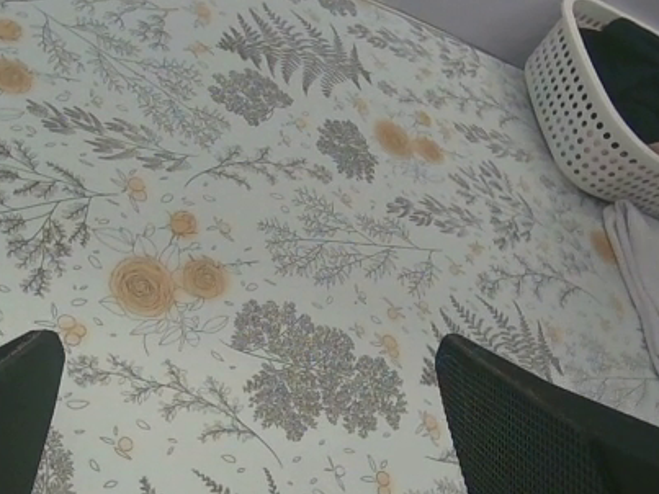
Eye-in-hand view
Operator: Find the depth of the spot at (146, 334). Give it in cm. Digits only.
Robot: 35.1
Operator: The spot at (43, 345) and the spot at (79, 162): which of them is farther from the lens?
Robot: spot at (79, 162)
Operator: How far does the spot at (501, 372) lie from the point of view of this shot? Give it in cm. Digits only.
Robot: 11.8
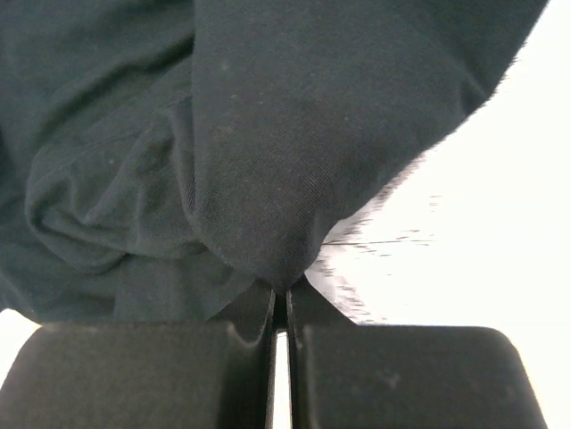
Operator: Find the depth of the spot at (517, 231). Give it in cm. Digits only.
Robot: 14.0
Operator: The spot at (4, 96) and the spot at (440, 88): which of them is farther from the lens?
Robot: spot at (4, 96)
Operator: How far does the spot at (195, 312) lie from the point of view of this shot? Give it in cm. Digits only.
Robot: 16.9
